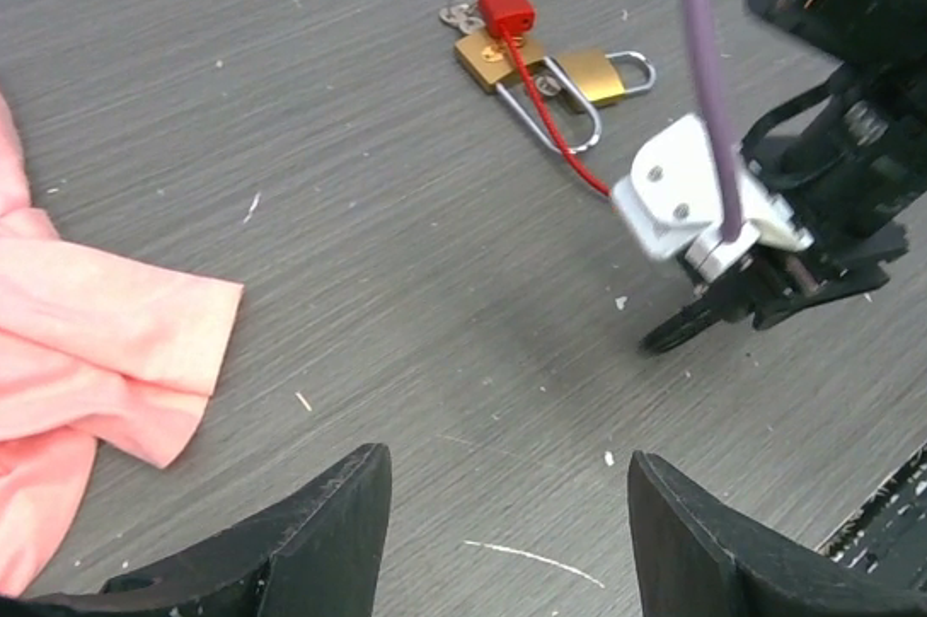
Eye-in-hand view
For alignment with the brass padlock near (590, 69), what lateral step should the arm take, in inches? 2.2 inches right
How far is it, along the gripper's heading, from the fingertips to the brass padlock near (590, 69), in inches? About 16.0 inches
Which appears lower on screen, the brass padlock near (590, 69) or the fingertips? The fingertips
